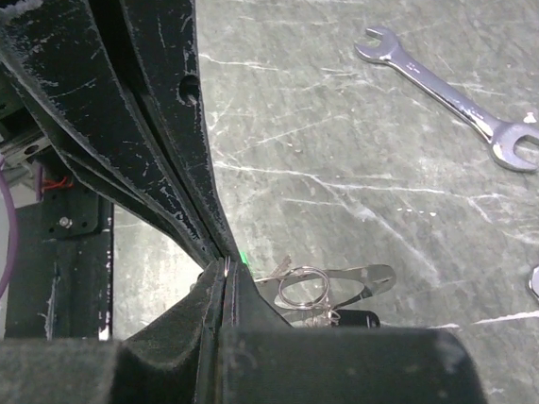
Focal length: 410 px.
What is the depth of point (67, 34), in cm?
8.9
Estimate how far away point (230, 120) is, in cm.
46.0
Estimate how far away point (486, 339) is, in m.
0.337
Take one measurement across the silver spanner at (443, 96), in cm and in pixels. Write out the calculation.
Real span ≈ 18.4 cm
Endpoints: (367, 45), (514, 144)
Span in pixels = sqrt((514 - 367)^2 + (144 - 45)^2) = 177 px
